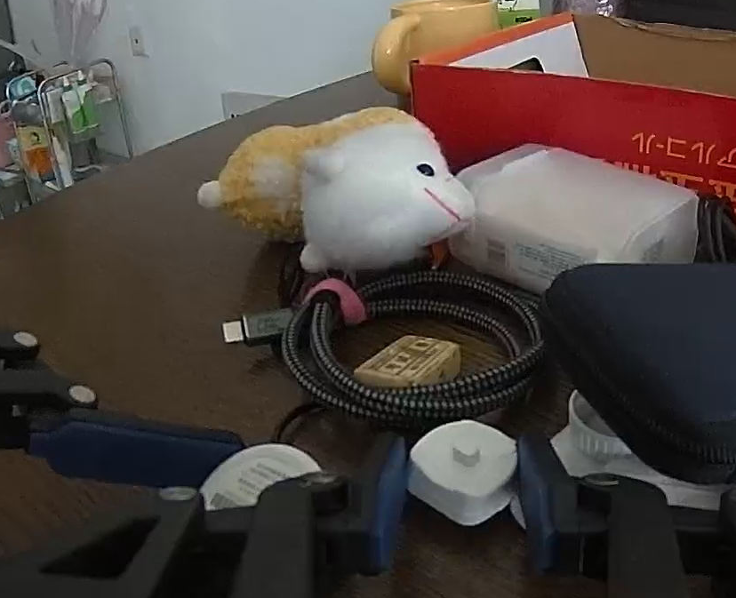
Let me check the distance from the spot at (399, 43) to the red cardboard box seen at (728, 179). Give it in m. Best guess: 0.318 m.
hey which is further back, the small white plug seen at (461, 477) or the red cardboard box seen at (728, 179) Farther: the red cardboard box
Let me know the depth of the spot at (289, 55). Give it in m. The camera is 1.198 m from the spot at (289, 55).
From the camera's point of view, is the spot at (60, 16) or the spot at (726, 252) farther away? That would be the spot at (60, 16).
